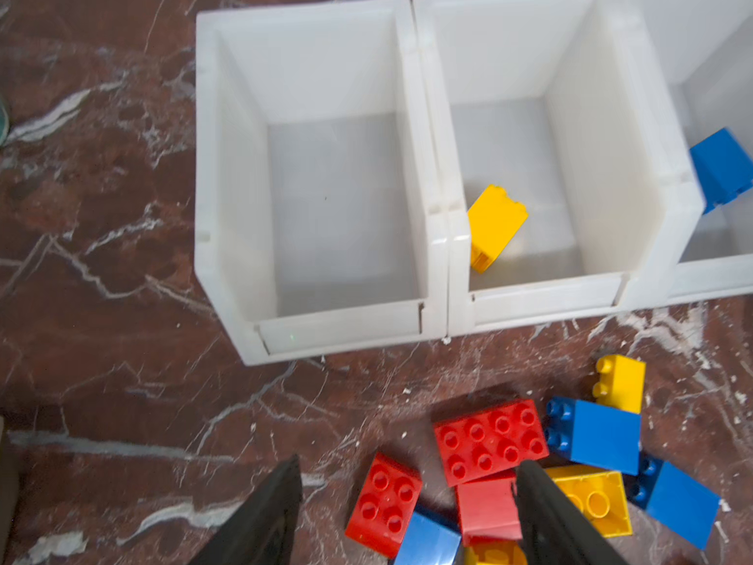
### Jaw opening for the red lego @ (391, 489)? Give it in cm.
Approx. 3.2 cm.

